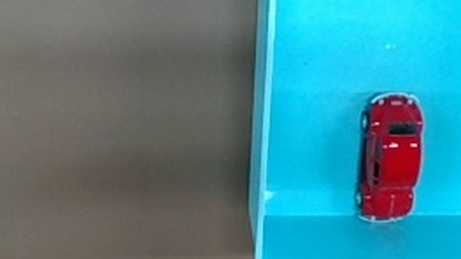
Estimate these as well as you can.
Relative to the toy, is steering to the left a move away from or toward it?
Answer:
away from
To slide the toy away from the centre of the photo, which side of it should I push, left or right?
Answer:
left
